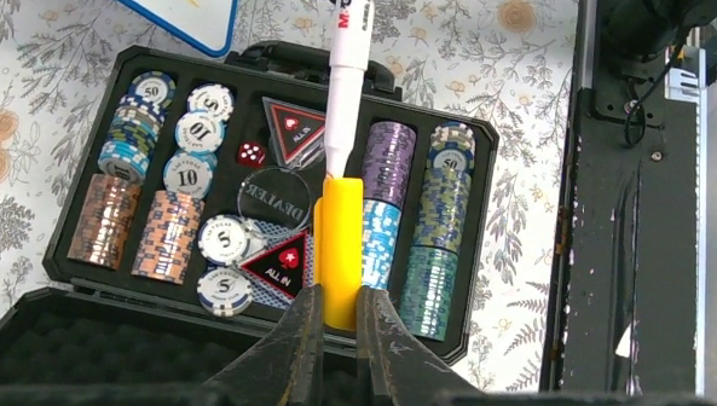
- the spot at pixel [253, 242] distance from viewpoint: 41 cm
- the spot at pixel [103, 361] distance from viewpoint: 36 cm
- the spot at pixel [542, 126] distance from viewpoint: 51 cm
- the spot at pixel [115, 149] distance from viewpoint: 41 cm
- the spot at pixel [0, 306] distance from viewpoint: 43 cm
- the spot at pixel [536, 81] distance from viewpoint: 53 cm
